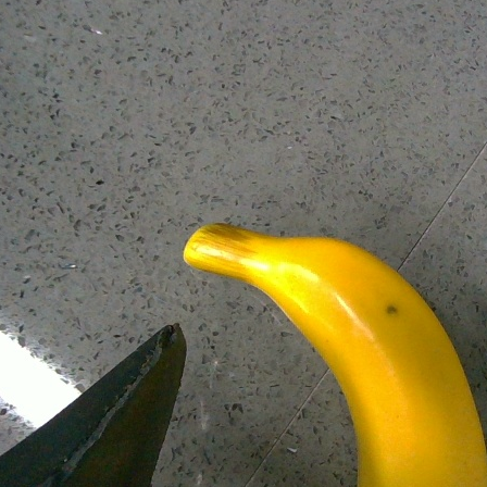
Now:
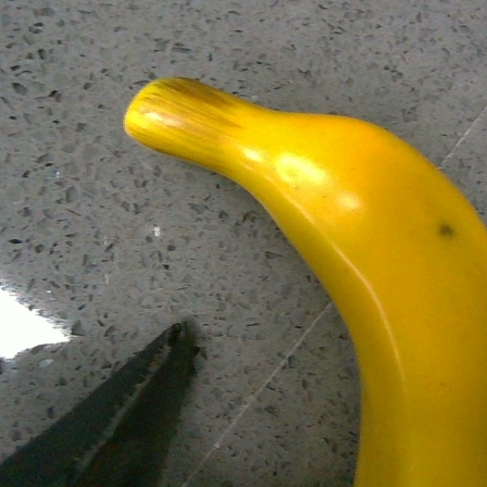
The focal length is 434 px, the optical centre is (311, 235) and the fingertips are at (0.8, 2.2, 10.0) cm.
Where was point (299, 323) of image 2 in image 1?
[308, 383]
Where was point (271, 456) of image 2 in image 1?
out of view
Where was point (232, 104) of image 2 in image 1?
[249, 238]
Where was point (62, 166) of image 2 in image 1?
[145, 284]
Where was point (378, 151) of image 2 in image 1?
[345, 260]
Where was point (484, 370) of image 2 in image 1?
[427, 405]
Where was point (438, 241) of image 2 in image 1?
[386, 317]
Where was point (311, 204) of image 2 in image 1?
[303, 298]
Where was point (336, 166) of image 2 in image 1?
[317, 272]
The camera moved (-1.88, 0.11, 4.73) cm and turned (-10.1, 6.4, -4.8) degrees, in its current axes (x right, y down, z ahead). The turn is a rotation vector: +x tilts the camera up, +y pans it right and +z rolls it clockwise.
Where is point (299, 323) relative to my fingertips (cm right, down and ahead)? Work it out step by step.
In image 1: (308, 383)
Lens distortion: small
Without the rotation = (308, 383) rotated by (10.1, -6.4, 4.8) degrees = (252, 300)
Disparity in x = 252 - 299 = -47 px
Pixels from centre = 252 - 311 = -59 px
Depth = (focal length * move right - pixels from centre * move ahead) / disparity = (434 * (-1.88) - (-59) * 4.73) / (-47) = (-815.92 - (-279.07)) / (-47) = -536.85 / (-47) = 11.4 cm
Right of the camera = (x - centre x) * depth / focal length = (299 - 311) * 11.4 / 434 = -0.3 cm
Down from the camera = (y - centre y) * depth / focal length = (323 - 235) * 11.4 / 434 = 2.3 cm
From the fingertips = (right, down, depth) - fingertips = (-0.3, 2.3, 11.4) - (0.8, 2.2, 10.0) = (-1.1, 0.1, 1.4) cm
Between the fingers? maybe
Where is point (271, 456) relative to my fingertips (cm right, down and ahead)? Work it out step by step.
In image 1: out of view, so can't triangulate
Depth ≈ 11.0 cm
Right of the camera = (x - centre x) * depth / focal length = (271 - 311) * 11.0 / 434 = -1.0 cm
Down from the camera = (y - centre y) * depth / focal length = (456 - 235) * 11.0 / 434 = 5.6 cm
From the fingertips = (right, down, depth) - fingertips = (-1.0, 5.6, 11.0) - (0.8, 2.2, 10.0) = (-1.8, 3.4, 1.0) cm
Between the fingers? no
